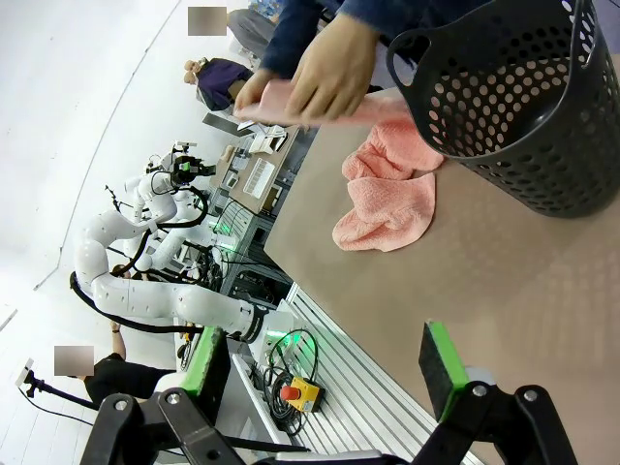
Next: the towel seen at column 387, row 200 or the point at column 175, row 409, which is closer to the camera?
point at column 175, row 409
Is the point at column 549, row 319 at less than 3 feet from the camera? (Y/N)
Y
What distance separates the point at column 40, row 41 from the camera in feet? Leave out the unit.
9.2
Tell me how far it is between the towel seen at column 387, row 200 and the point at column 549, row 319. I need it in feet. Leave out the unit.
1.2
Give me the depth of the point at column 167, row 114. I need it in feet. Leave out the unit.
12.4
